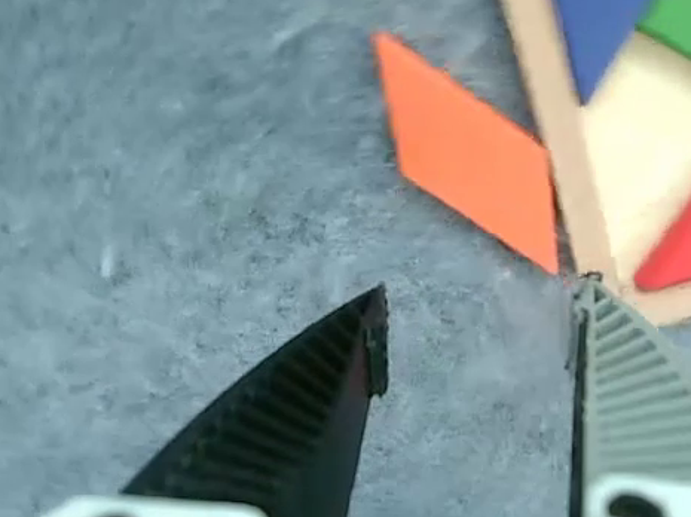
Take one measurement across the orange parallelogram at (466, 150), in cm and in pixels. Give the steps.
Actual size ≈ 2.6 cm
Opposite edges: (433, 196), (496, 110)
Apparent size = sqrt((496 - 433)^2 + (196 - 110)^2) = 107 px
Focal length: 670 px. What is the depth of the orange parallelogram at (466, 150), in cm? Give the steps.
Distance = focal length * actual size / apparent size = 670 * 2.6 / 107 = 16.3 cm
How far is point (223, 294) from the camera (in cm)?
18.7
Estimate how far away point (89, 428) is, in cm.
20.6
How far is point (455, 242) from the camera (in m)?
0.180
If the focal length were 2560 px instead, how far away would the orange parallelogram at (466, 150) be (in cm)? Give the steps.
Distance = focal length * actual size / apparent size = 2560 * 2.6 / 107 = 62.2 cm
